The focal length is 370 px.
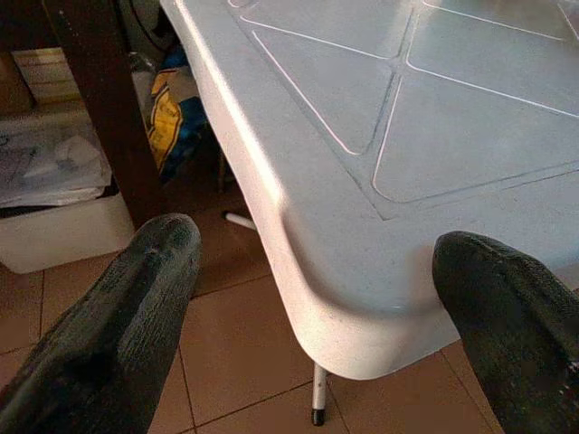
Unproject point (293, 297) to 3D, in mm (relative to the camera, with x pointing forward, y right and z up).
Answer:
(121, 0, -27)

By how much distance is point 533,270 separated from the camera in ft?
0.240

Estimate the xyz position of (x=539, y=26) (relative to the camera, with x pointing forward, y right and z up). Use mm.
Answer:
(260, 175, 135)

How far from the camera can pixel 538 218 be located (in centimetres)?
12.5

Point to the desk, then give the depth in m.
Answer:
(380, 163), 0.139 m

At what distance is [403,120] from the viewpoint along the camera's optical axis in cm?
16.1

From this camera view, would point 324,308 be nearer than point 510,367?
No

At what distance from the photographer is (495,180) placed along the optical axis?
13.9 centimetres

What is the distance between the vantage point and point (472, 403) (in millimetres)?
779

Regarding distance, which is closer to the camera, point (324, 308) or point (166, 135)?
point (324, 308)

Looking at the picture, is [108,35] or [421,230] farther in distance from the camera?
[108,35]

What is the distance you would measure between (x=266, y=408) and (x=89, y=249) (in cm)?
57.7

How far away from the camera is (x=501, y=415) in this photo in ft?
0.236

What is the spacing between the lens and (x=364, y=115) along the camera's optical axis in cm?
16.1

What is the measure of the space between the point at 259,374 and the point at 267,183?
0.742 meters

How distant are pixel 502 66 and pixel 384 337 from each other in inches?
7.39

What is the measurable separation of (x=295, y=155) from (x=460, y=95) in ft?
0.327

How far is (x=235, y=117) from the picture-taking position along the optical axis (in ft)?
0.533
